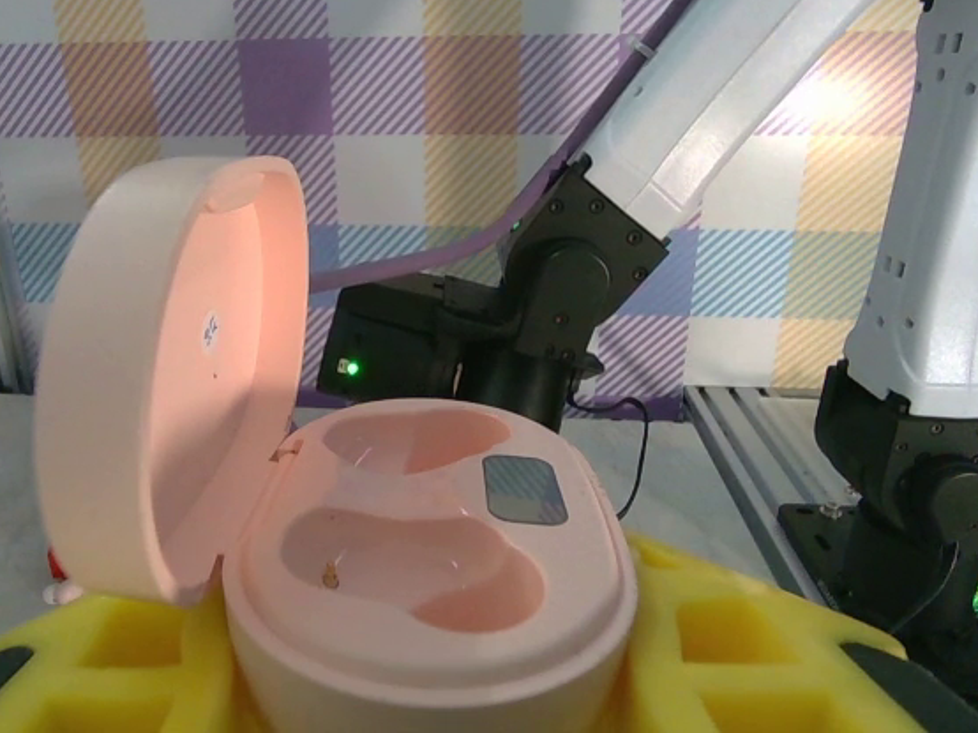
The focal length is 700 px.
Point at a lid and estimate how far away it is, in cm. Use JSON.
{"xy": [127, 481], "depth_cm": 5.0}
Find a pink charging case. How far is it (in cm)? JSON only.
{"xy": [419, 557], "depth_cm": 6.8}
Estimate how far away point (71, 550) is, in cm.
5.3
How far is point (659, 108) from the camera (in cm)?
29.3
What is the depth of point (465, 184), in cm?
67.1
